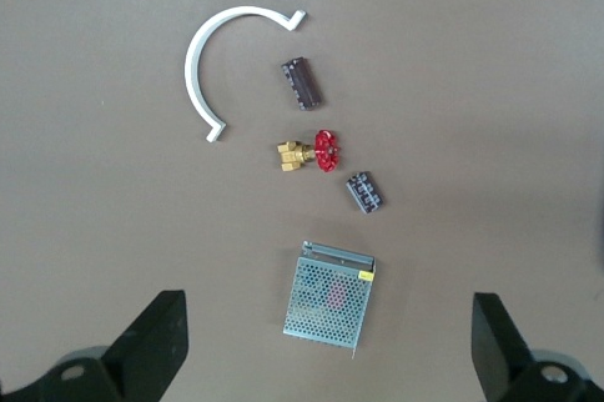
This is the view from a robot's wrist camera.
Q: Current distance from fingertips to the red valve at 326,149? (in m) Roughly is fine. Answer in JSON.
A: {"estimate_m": 0.42}
